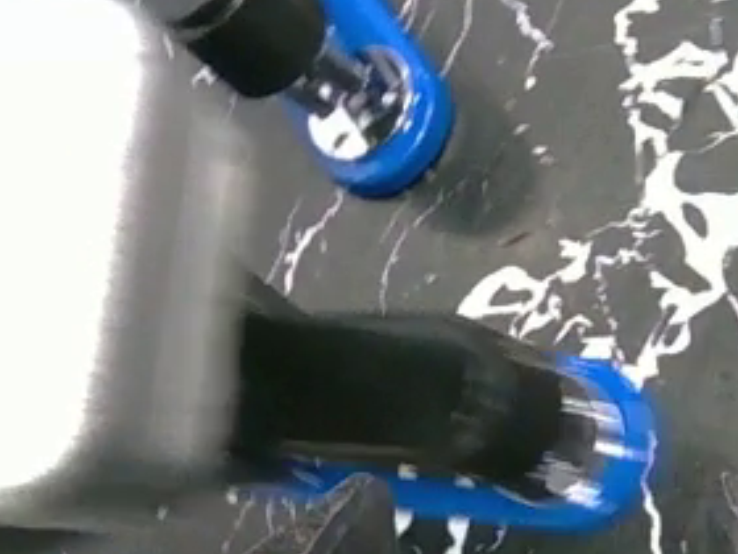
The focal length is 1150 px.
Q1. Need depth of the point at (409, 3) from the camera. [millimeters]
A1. Maybe 298 millimeters.

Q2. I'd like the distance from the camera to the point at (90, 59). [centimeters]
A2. Its depth is about 8.9 centimeters.

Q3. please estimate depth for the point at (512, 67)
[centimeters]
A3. Roughly 27.5 centimeters.

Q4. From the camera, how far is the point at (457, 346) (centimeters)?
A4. Estimated at 19.1 centimeters.

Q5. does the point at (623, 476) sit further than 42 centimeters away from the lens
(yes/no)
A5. no

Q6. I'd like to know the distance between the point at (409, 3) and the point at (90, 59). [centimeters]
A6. The distance is about 21.8 centimeters.

